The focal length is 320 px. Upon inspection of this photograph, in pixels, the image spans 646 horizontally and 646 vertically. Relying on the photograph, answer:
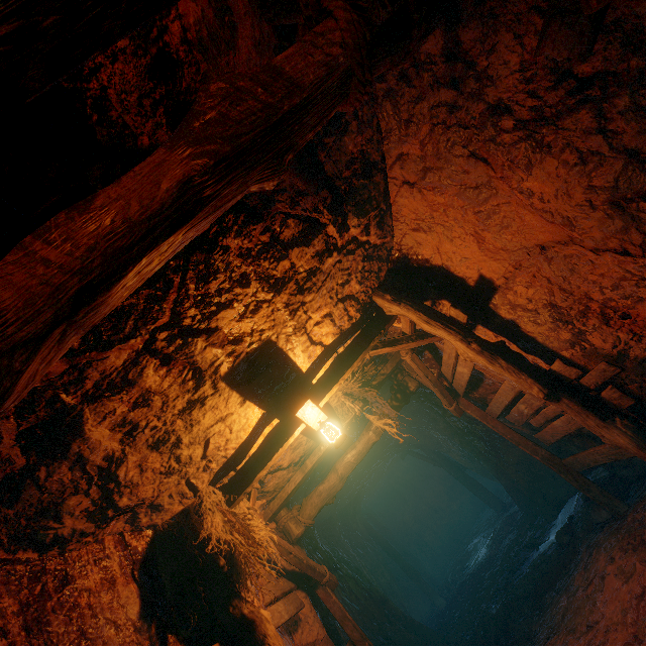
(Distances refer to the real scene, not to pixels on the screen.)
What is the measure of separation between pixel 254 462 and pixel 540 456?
15.8ft

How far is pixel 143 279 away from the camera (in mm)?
1512

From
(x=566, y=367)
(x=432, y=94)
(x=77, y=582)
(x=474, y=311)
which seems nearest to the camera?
(x=432, y=94)

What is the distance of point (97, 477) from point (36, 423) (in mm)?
930

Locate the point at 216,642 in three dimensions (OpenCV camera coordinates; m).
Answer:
(-1.13, 3.40, 3.44)

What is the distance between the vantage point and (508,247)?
3.55 m

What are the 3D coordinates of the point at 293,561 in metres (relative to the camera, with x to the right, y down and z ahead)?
(-0.49, 3.90, 5.28)

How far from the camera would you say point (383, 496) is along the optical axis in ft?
60.0

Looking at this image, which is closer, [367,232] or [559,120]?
[559,120]

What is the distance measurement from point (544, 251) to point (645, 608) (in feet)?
13.6

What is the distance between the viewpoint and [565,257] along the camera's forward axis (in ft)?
10.0

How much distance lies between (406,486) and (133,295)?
63.2 ft

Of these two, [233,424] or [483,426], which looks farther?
[483,426]

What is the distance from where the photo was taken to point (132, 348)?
2346mm

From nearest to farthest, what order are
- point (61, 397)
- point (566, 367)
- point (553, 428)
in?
point (61, 397) → point (566, 367) → point (553, 428)

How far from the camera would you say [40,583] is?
8.86ft

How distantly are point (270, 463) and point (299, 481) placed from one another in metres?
1.86

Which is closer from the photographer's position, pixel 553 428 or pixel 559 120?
pixel 559 120

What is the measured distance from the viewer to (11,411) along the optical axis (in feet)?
6.72

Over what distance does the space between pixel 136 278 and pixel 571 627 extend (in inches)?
272

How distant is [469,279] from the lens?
4.30 m

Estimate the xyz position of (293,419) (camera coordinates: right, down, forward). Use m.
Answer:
(-0.43, 1.40, 4.68)

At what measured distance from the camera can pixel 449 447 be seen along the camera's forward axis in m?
12.1
